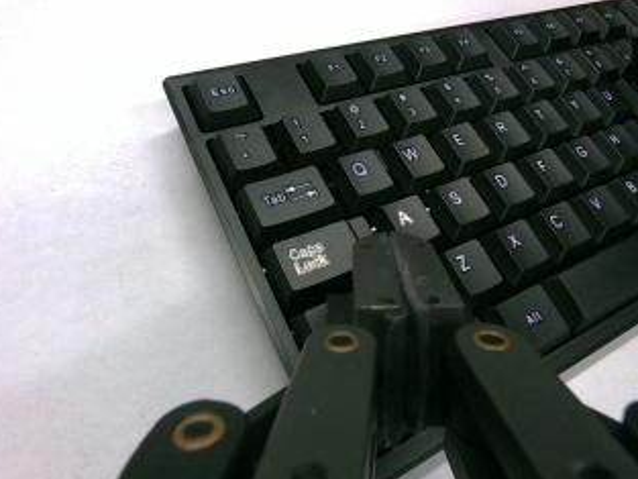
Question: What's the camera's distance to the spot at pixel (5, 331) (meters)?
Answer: 0.115 m

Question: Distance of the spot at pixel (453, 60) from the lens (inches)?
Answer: 6.4 in

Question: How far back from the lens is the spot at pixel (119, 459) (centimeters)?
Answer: 10.5 cm

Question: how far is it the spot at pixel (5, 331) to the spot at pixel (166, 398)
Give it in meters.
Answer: 0.043 m

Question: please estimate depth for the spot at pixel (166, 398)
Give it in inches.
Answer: 4.4 in

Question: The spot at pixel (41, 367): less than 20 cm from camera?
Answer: yes

